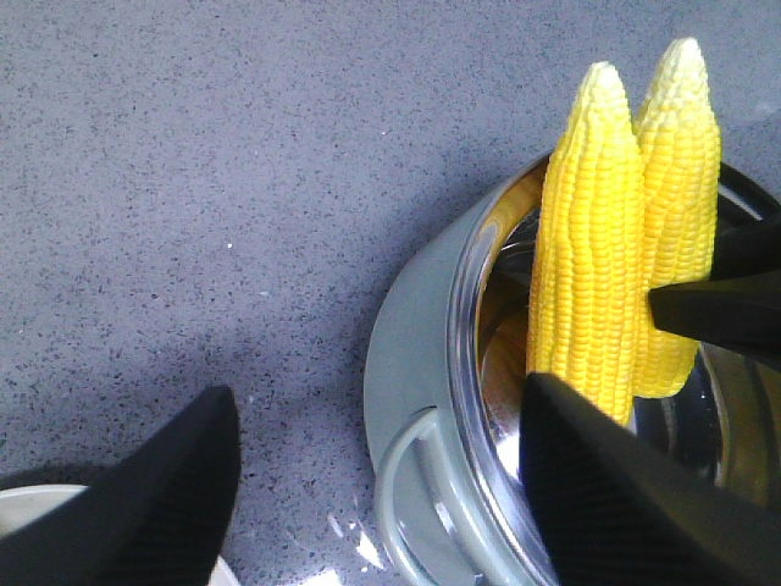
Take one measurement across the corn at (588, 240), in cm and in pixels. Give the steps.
Physical span ≈ 4.4 cm
Edge pixels: (537, 236), (639, 245)
Span in the image = √((639 - 537)² + (245 - 236)²) = 102 px
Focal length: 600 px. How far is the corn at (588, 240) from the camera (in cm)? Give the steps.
Depth = focal length · physical span / span in the image = 600 · 4.4 / 102 = 25.9 cm
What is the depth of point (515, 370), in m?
0.359
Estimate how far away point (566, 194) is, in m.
0.260
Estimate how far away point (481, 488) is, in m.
0.224
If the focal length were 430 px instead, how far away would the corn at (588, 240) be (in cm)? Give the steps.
Depth = focal length · physical span / span in the image = 430 · 4.4 / 102 = 18.5 cm
